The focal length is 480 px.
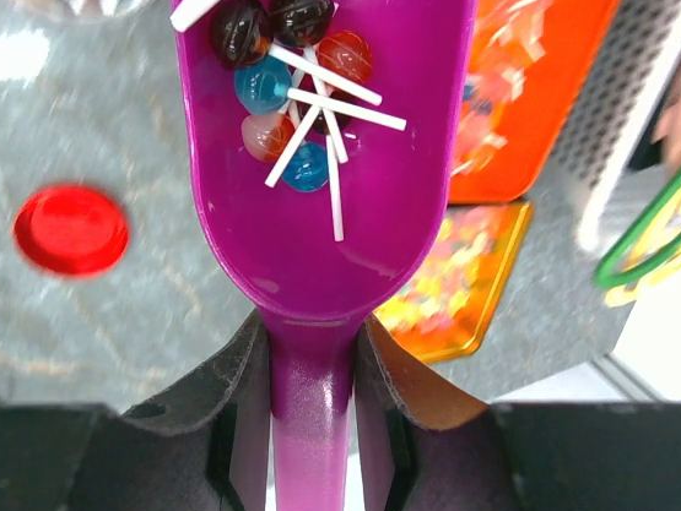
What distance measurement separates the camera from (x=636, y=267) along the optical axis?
35.6cm

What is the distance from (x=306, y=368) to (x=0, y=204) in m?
0.252

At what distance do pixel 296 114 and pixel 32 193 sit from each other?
0.777 feet

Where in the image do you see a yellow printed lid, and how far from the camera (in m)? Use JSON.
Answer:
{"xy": [464, 283], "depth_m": 0.454}

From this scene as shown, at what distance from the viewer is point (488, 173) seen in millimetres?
382

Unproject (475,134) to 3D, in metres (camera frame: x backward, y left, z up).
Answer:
(-0.367, -0.102, 0.092)

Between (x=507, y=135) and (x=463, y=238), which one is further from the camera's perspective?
(x=463, y=238)

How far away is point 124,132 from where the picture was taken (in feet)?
0.917

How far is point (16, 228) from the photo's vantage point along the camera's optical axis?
28.0 cm

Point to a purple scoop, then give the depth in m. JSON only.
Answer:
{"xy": [323, 204], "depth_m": 0.128}

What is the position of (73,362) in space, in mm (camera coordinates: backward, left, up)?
(-355, 204, -81)

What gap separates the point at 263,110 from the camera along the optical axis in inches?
4.48

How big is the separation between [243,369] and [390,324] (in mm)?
372

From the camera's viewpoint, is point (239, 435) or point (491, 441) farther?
point (239, 435)

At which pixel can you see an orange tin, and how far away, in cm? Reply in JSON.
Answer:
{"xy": [544, 69], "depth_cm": 34.3}

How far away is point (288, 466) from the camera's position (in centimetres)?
13.6

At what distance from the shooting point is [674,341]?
2.060ft

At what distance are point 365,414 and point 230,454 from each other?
3.9 centimetres

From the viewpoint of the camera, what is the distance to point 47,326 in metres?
0.330

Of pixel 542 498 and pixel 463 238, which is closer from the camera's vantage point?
pixel 542 498
